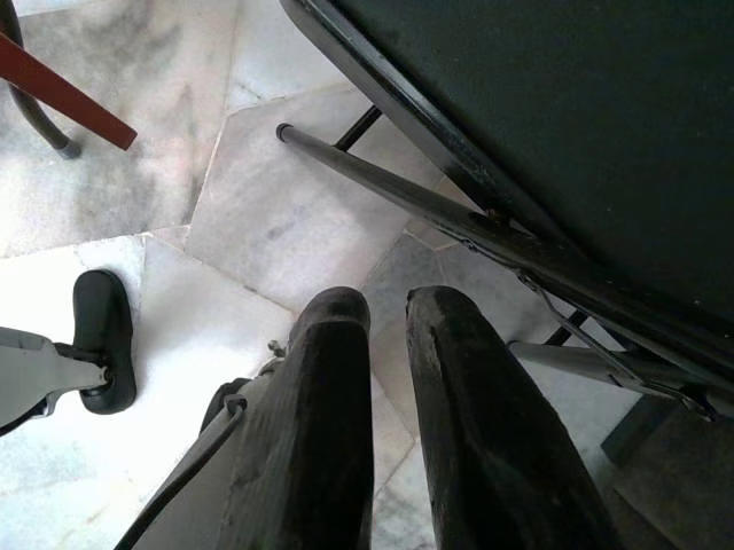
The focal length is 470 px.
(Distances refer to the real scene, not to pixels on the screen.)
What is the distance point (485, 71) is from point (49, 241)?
0.648 metres

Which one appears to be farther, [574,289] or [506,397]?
[574,289]

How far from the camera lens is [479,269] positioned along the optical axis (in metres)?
0.653

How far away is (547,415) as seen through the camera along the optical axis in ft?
0.207

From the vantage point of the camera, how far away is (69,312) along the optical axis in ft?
2.094

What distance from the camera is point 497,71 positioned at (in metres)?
0.207

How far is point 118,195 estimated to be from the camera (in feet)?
2.063

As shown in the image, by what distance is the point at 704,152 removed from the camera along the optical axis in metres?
0.208

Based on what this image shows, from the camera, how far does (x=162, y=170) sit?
2.049 ft

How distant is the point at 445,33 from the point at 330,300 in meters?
0.151

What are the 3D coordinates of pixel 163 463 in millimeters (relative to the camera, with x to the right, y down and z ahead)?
(-284, 273, 648)

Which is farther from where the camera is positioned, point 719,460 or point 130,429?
point 130,429

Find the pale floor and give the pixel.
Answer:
[137,139]

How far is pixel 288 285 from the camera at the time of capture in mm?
648

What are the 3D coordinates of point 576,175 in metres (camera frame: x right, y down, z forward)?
(0.095, -0.042, 0.208)

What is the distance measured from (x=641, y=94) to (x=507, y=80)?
0.203 ft

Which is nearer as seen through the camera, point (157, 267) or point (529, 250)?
point (529, 250)

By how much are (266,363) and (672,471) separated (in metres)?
0.504
